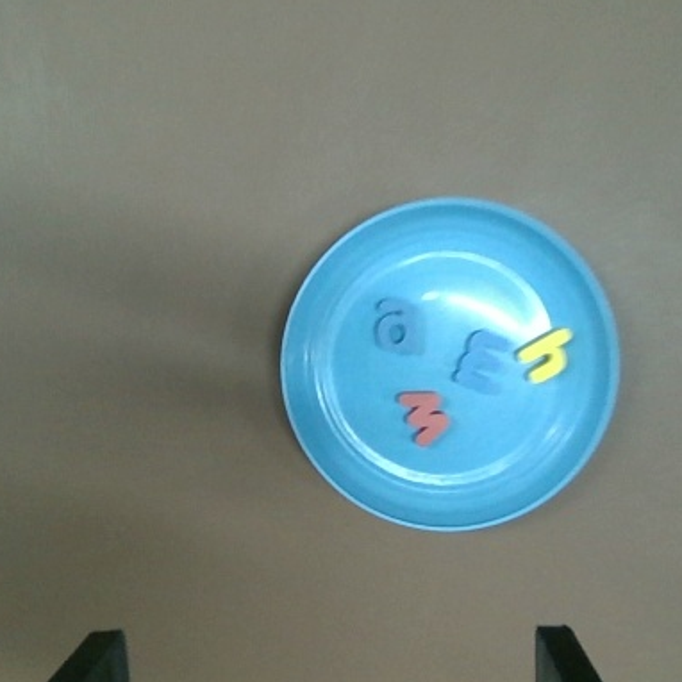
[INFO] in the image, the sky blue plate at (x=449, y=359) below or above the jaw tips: Above.
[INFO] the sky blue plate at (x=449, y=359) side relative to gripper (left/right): Right.
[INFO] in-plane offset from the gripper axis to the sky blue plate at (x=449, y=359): Right: 0.056 m, then up: 0.045 m.
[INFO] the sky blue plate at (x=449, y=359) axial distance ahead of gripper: 0.266 m.
